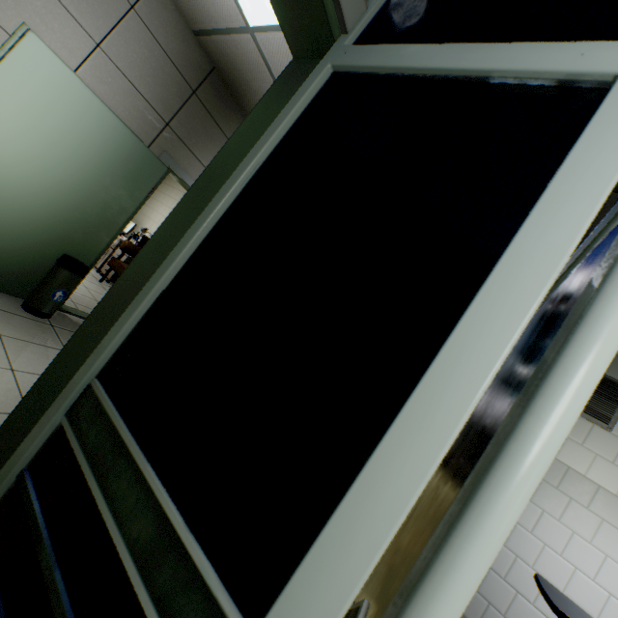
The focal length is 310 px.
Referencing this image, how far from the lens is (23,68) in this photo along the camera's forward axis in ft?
7.88

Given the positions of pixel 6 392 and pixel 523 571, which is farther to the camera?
pixel 523 571

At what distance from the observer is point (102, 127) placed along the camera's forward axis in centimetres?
295

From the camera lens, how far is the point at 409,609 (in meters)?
0.34

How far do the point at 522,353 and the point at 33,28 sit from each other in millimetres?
4029

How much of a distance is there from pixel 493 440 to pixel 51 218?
391cm

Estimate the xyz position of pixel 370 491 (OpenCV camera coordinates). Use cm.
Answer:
(8, 24, 41)

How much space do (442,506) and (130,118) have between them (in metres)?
4.12

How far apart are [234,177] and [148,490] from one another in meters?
0.73

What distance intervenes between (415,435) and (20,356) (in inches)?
119

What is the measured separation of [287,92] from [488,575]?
4.23 m

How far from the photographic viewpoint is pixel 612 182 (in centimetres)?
44

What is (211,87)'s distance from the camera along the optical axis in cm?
364

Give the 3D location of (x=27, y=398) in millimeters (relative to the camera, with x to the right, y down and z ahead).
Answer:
(-796, 253, 874)

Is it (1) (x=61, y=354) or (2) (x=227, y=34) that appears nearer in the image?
(1) (x=61, y=354)

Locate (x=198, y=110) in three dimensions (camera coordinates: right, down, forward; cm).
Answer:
(-131, -234, 365)

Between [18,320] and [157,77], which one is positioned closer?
[18,320]

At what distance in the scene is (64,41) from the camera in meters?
2.65

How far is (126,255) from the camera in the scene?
20.6 feet

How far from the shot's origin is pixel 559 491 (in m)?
3.01

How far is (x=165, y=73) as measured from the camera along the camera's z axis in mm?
3262

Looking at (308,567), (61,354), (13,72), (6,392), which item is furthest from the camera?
(13,72)

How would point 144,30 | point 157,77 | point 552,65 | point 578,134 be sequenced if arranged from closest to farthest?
point 578,134, point 552,65, point 144,30, point 157,77
